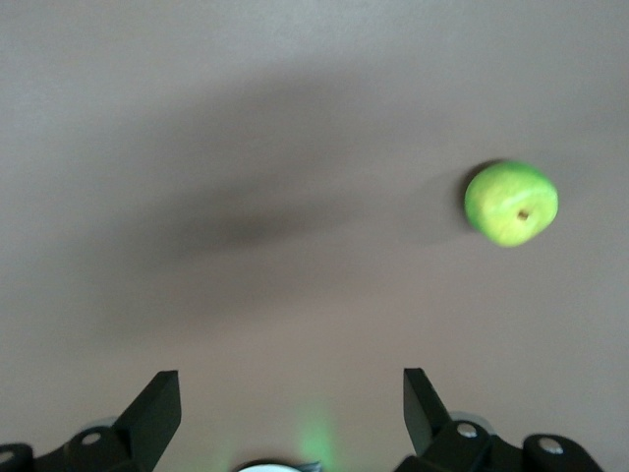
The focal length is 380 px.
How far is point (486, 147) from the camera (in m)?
0.391
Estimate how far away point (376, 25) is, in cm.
33.6
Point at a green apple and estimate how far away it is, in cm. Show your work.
Pixel: (512, 201)
Endpoints: (480, 172), (539, 231)
Apparent size = sqrt((539 - 480)**2 + (231 - 172)**2) = 83 px
Physical size ~ 8.0 cm
Depth = focal length * physical size / apparent size = 380 * 8.0 / 83 = 36.6 cm
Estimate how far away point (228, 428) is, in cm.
57.9
